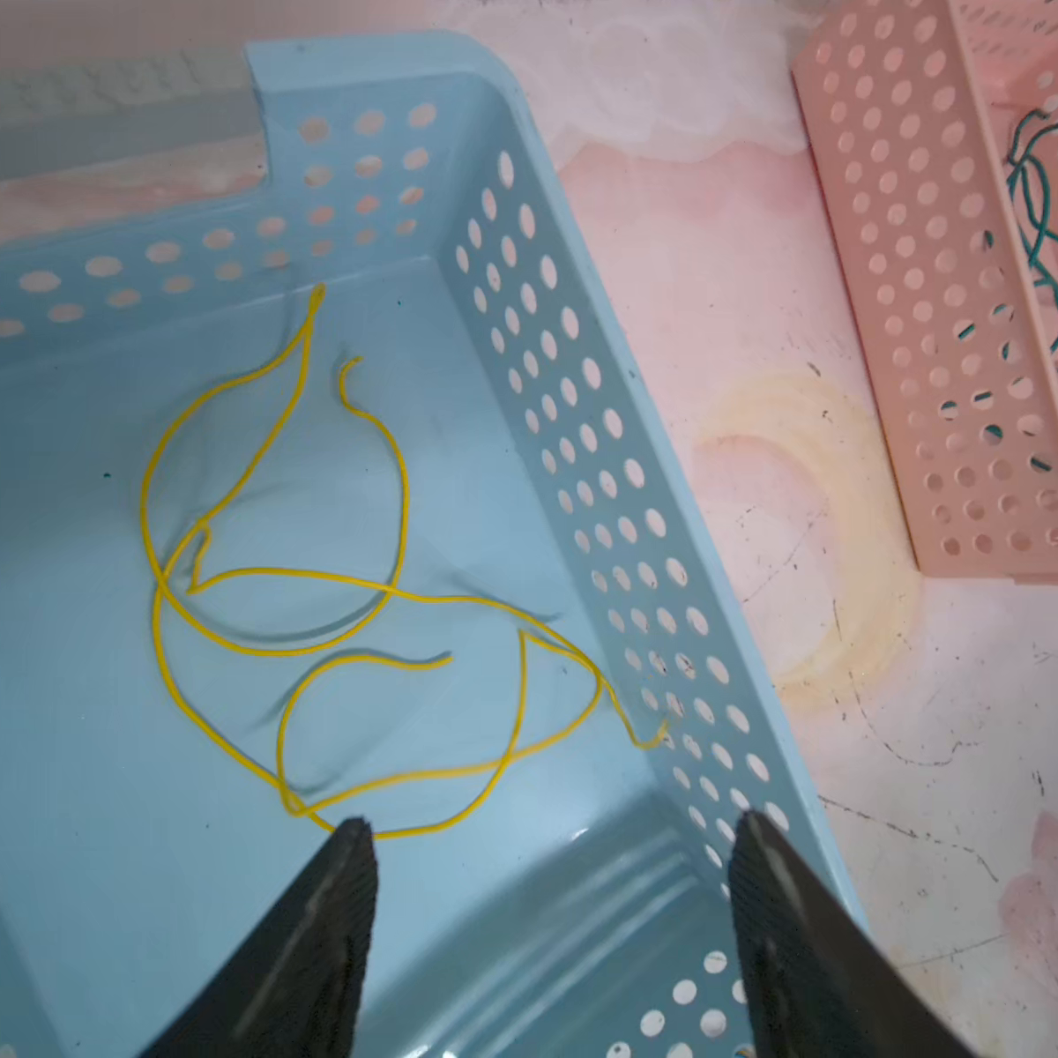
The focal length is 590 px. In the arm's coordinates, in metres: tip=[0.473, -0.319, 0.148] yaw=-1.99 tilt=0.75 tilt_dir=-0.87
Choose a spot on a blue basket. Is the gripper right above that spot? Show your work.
Blue basket: at (3, 861)
Spot straight below the gripper: (424, 739)
Error right in the picture ≈ -0.112 m
Error up in the picture ≈ -0.024 m
Picture right, in the arm's axes = (cos(yaw), sin(yaw)) = (cos(-1.99), sin(-1.99)) = (-0.407, -0.913)
Picture up, in the arm's axes = (-sin(yaw), cos(yaw)) = (0.913, -0.407)
Move = error right × picture right + error up × picture up = -0.112 × (-0.407, -0.913) + (-0.024) × (0.913, -0.407) = (0.024, 0.112) m
New position = tip + move = (0.473, -0.319) + (0.024, 0.112) = (0.497, -0.207) m
Distance to move = √(0.024² + 0.112²) = 0.115 m
Lined up (within 0.02 m)? 0.115 ≥ 0.02, so no
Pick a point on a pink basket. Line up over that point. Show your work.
Pink basket: at (920, 78)
Spot straight below the gripper: (424, 739)
Error right in the picture ≈ 0.191 m
Error up in the picture ≈ 0.252 m
Picture right, in the arm's axes = (cos(yaw), sin(yaw)) = (cos(-1.99), sin(-1.99)) = (-0.407, -0.913)
Picture up, in the arm's axes = (-sin(yaw), cos(yaw)) = (0.913, -0.407)
Move = error right × picture right + error up × picture up = 0.191 × (-0.407, -0.913) + 0.252 × (0.913, -0.407) = (0.152, -0.277) m
New position = tip + move = (0.473, -0.319) + (0.152, -0.277) = (0.625, -0.596) m
Distance to move = √(0.152² + (-0.277)²) = 0.316 m
Lined up before the move (within 0.02 m)? 0.316 ≥ 0.02, so no
